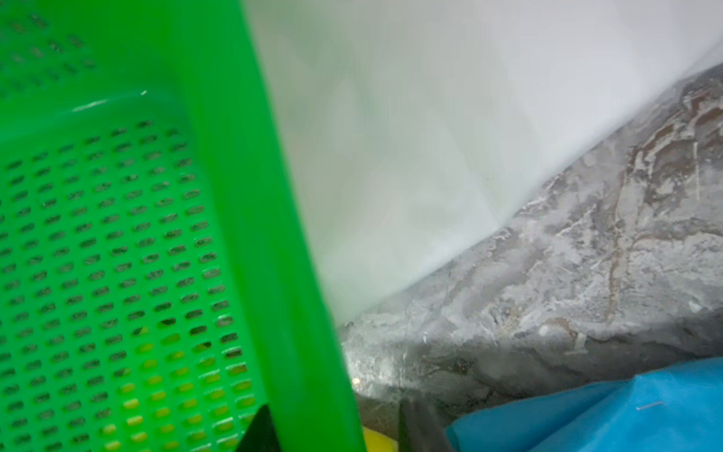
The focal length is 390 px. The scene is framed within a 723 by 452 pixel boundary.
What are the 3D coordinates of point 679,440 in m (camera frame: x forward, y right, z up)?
(0.188, 0.140, -0.088)

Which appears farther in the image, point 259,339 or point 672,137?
point 672,137

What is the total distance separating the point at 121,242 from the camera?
141mm

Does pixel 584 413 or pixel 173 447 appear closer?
pixel 173 447

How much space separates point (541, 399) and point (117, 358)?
17.9cm

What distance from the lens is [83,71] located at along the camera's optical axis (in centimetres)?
12.3

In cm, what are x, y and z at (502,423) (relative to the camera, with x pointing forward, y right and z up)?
(18.4, 6.2, -8.0)

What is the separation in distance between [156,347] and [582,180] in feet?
0.628

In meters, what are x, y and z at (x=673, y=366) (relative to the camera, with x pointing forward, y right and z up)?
(0.191, 0.141, -0.059)

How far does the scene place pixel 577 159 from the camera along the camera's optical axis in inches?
7.14

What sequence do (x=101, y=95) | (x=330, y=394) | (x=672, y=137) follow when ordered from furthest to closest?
(x=672, y=137)
(x=101, y=95)
(x=330, y=394)

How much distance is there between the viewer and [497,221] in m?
0.185

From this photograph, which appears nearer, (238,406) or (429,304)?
(238,406)

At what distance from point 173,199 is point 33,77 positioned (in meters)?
0.057

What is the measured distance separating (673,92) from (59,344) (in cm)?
27.2

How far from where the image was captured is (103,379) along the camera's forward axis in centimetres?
14.5

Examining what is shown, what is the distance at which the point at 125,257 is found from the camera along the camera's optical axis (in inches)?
5.57

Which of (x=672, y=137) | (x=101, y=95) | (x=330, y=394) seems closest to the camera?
(x=330, y=394)

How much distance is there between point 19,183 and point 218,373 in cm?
9.8

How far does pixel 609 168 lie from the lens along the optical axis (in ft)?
0.602

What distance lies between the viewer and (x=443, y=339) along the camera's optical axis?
195 millimetres

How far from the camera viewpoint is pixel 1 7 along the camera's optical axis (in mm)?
96

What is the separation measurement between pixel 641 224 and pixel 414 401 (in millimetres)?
158
